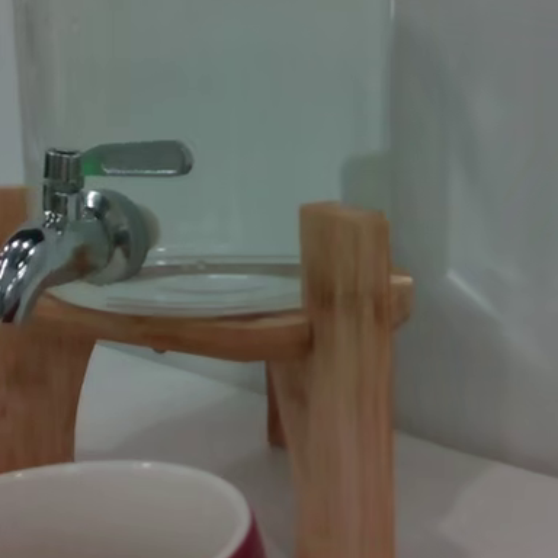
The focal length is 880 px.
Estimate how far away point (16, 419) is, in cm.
38.9
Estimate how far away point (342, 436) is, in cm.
30.3
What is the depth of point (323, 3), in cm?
31.5
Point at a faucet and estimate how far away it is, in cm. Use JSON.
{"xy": [90, 236], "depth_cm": 30.0}
